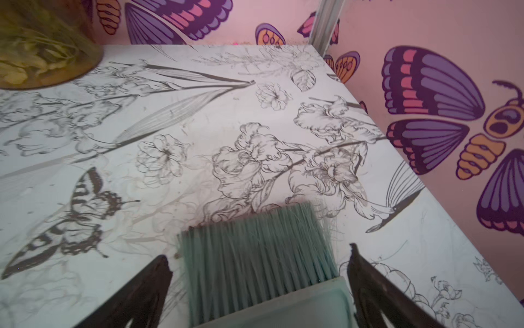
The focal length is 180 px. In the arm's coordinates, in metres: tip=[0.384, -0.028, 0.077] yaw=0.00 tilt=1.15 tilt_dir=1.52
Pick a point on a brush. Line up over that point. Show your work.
Brush: pixel (255, 249)
Going straight down, the gripper lands at: (251, 283)
Offset right in the picture ≈ 0.003 m
Offset up in the picture ≈ 0.022 m
Picture right, in the arm's axes = (cos(yaw), sin(yaw)) = (cos(0.00), sin(0.00)) = (1.000, 0.000)
Picture up, in the arm's axes = (-sin(yaw), cos(yaw)) = (0.000, 1.000)
Move = offset right × picture right + offset up × picture up = 0.003 × (1.000, 0.000) + 0.022 × (0.000, 1.000) = (0.003, 0.022) m
Target = tip + move = (0.384, -0.028) + (0.003, 0.022) = (0.387, -0.006) m
Length of the move = √(0.003² + 0.022²) = 0.022 m
Lined up already (within 0.02 m)? 0.022 ≥ 0.02, so no
